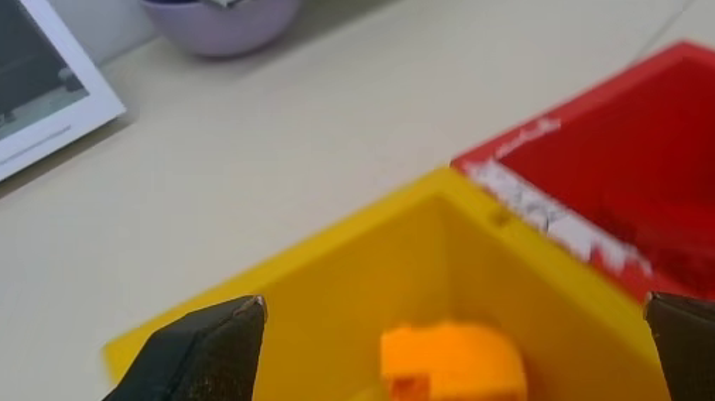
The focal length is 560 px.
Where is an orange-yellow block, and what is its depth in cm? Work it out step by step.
Location: (454, 377)
Edge pixels: (385, 385), (526, 375)
Span in pixels = √((526 - 385)² + (385 - 375)²) = 141 px
Physical span ≈ 4.7 cm
Distance = focal length · physical span / span in pixels = 560 · 4.7 / 141 = 18.7 cm
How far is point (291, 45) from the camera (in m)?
0.44
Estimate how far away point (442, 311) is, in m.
0.21
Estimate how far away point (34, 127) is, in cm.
36.8
